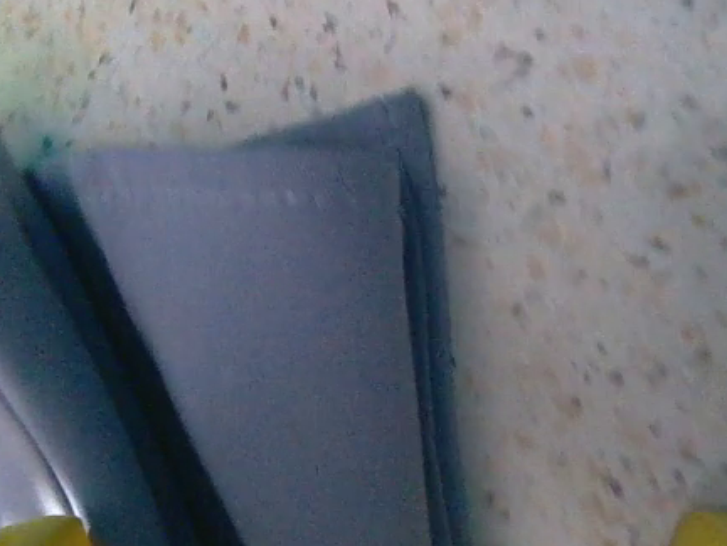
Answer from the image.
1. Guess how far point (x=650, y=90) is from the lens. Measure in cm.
8.7 cm
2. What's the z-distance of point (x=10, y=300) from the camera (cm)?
10.1 cm
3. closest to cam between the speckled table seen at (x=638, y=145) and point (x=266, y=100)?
the speckled table seen at (x=638, y=145)
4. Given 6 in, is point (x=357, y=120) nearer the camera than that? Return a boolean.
true
